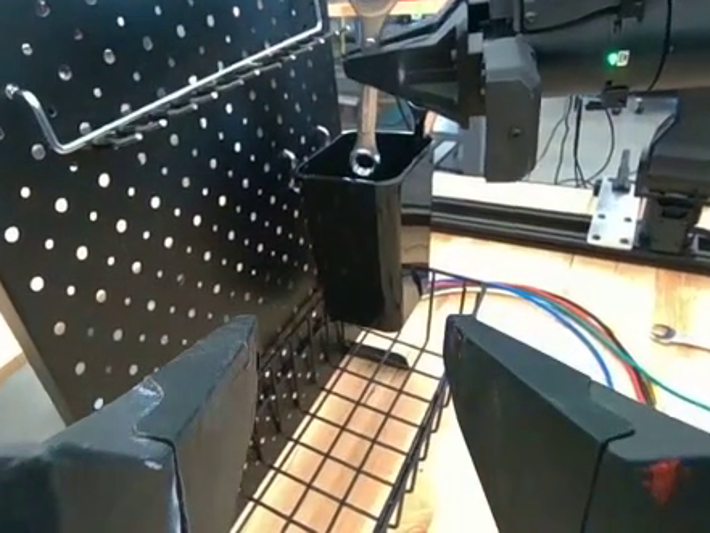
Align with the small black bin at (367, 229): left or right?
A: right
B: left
A: right
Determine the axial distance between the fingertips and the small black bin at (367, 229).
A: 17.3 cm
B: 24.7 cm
B: 24.7 cm
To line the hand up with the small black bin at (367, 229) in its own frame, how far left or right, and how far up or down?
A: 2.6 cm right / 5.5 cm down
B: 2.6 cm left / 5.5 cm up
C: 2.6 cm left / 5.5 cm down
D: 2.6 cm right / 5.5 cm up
A: 2.6 cm right / 5.5 cm down
